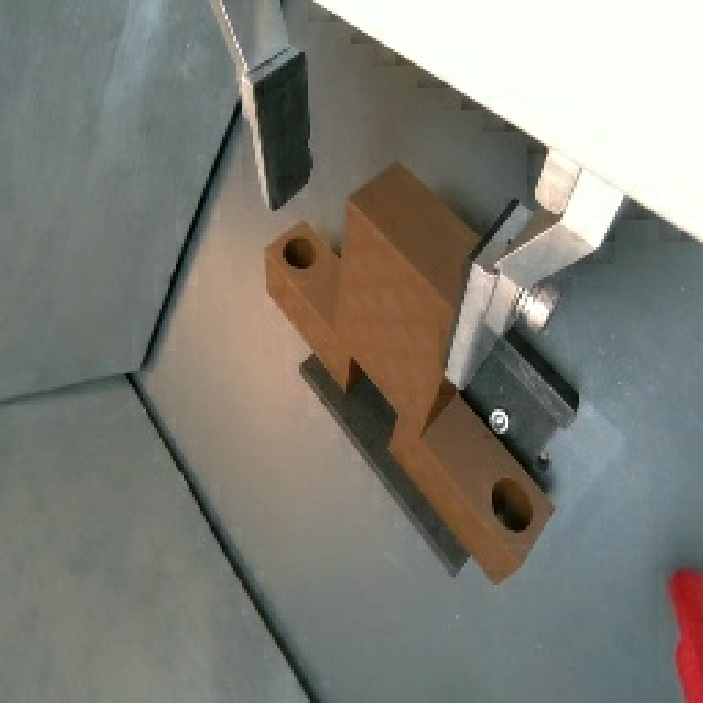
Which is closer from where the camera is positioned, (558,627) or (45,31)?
(558,627)

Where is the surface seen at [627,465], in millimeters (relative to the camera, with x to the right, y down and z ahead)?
(137, 41, 204)

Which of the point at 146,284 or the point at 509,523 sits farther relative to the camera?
the point at 146,284

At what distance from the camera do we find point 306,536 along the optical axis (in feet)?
0.991

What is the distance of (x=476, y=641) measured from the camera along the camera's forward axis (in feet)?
0.801

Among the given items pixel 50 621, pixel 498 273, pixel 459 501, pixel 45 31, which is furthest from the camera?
pixel 50 621

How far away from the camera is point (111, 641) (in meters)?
0.307

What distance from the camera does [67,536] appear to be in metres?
0.335

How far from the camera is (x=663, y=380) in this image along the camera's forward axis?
196mm

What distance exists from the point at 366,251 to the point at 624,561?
0.170 meters

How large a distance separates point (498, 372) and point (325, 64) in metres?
0.184

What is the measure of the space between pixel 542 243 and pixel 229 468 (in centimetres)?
29.3

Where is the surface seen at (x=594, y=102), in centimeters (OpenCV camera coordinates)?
(3.4, -2.5, 5.8)

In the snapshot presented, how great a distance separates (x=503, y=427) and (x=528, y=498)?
1.25 inches

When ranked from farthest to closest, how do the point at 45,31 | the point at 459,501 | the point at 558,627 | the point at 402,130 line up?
the point at 45,31, the point at 402,130, the point at 558,627, the point at 459,501

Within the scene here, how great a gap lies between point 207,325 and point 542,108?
31.3 centimetres

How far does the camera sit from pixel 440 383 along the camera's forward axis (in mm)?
174

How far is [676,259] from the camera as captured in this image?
0.192 m

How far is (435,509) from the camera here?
0.224 meters

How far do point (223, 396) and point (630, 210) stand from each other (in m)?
0.278

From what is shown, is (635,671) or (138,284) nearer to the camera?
(635,671)

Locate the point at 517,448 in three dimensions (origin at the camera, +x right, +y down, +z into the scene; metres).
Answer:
(0.091, 0.039, 0.224)

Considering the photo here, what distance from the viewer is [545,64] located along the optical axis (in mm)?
60
